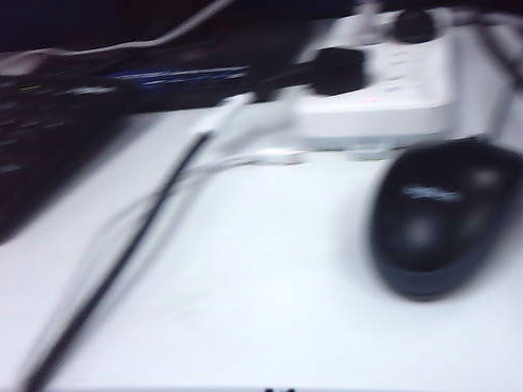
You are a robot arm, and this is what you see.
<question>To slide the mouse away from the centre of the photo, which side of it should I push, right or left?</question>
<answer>Left</answer>
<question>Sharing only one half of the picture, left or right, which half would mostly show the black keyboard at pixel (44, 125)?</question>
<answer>Left</answer>
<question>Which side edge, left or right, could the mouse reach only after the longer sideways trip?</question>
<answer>Left</answer>
